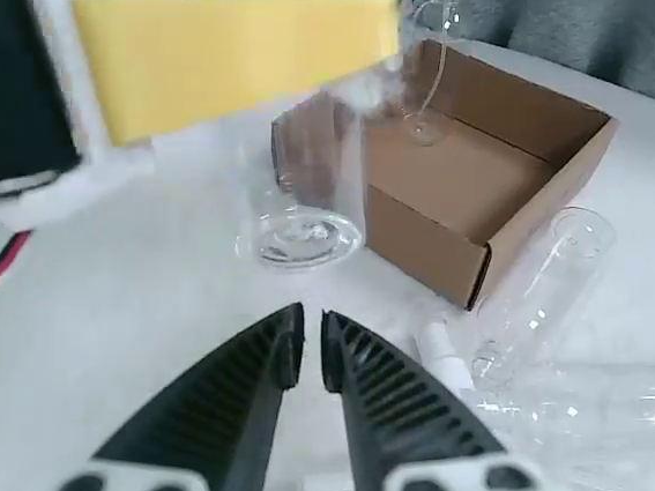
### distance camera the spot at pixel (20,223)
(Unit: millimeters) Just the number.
97

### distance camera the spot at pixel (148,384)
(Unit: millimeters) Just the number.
260

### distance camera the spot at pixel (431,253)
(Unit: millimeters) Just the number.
275

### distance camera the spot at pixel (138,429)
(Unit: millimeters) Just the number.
90

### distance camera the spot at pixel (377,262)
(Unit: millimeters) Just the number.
311

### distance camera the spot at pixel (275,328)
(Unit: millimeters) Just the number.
130

